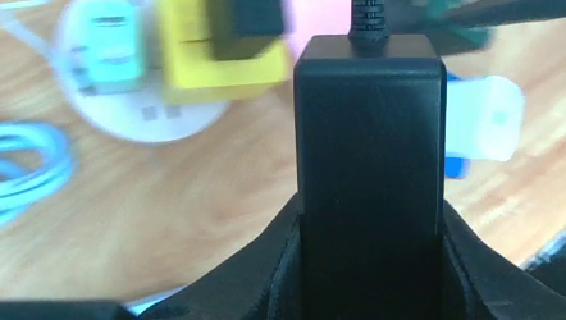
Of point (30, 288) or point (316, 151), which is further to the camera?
point (30, 288)

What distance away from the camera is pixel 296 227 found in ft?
0.382

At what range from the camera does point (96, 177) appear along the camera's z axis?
1.158 ft

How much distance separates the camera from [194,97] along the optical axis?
12.25 inches

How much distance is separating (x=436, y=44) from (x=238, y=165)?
15.1 cm

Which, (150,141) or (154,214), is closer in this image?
(150,141)

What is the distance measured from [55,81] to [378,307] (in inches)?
11.30

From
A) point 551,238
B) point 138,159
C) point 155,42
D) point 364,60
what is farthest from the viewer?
point 551,238

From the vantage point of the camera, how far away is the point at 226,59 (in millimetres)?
280

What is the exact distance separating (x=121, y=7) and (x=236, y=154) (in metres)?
0.124

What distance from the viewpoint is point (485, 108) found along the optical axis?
0.894ft

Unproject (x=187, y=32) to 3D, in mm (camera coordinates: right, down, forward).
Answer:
(-46, -63, 279)

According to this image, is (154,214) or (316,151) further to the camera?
(154,214)

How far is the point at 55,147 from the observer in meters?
0.328

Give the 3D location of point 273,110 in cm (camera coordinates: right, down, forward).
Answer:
(-0.5, -3.4, 38.2)

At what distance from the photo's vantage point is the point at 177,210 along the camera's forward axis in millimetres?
364

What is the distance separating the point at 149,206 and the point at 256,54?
5.34 inches

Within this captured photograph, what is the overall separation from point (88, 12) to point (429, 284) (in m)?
0.232

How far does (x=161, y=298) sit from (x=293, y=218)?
0.845 feet

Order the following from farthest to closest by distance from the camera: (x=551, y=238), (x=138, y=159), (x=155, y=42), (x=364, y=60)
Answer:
1. (x=551, y=238)
2. (x=138, y=159)
3. (x=155, y=42)
4. (x=364, y=60)

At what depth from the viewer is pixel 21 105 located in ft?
1.130

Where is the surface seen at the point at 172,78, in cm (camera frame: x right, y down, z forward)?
(-5.2, -4.0, 27.8)

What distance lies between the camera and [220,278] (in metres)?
0.092
